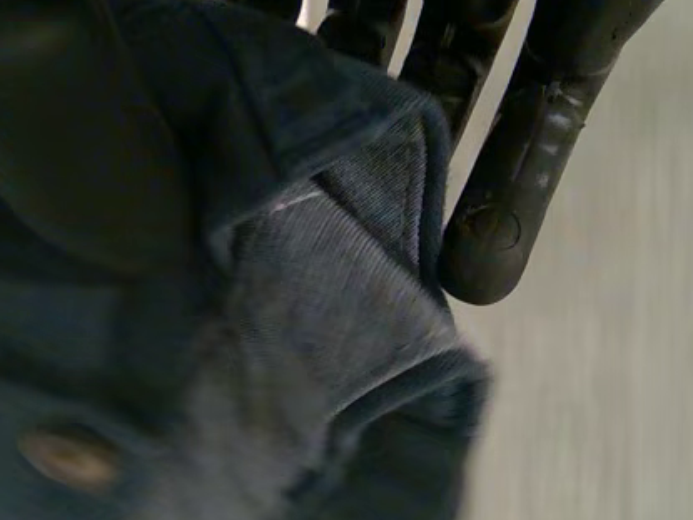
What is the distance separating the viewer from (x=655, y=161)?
1.928 ft

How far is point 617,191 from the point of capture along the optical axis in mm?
594

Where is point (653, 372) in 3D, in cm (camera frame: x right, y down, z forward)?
(25.1, 9.3, 56.6)

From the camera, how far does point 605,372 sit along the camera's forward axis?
22.73 inches

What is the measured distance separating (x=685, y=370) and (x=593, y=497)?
0.128m

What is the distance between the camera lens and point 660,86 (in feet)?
1.952

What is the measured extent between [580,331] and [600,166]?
5.71 inches

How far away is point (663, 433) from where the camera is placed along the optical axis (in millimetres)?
558

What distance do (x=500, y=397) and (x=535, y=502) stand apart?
0.093m

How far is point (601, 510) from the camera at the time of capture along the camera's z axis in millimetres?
563

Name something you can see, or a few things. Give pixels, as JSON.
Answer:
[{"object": "button", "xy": [67, 458]}]

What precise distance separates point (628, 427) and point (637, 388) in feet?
0.107

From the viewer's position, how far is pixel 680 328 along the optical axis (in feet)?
1.853

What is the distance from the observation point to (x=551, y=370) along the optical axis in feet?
1.937

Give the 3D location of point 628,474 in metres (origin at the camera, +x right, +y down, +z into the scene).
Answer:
(0.231, 0.177, 0.561)
